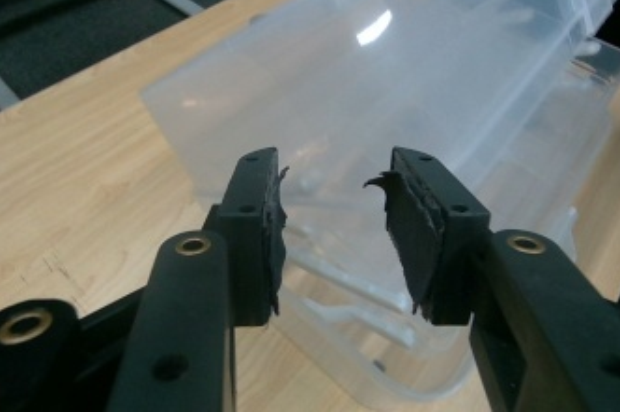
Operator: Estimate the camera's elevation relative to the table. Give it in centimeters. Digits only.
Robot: 33.6
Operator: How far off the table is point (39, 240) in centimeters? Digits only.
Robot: 0.0
